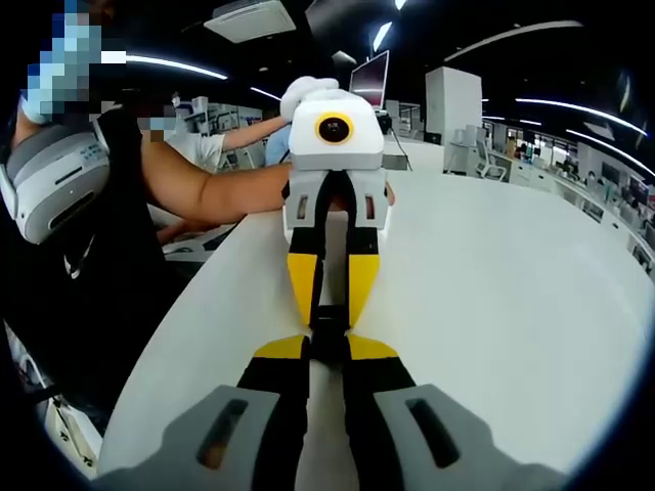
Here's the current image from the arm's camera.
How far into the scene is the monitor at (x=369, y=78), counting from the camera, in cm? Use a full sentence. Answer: The monitor at (x=369, y=78) lies at roughly 63.4cm from the camera.
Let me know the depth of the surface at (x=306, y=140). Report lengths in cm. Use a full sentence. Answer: From the lens, the surface at (x=306, y=140) is about 15.9cm away.
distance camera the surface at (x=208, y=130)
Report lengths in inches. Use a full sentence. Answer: The estimated depth of the surface at (x=208, y=130) from the camera is 164.5in.
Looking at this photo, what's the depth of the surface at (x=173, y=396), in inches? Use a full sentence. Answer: The surface at (x=173, y=396) has a depth from the camera of 3.3in.
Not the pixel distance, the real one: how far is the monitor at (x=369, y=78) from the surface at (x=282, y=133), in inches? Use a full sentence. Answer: The estimated distance from the surface at (x=282, y=133) to the monitor at (x=369, y=78) is 36.7in.
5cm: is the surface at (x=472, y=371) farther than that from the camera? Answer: yes
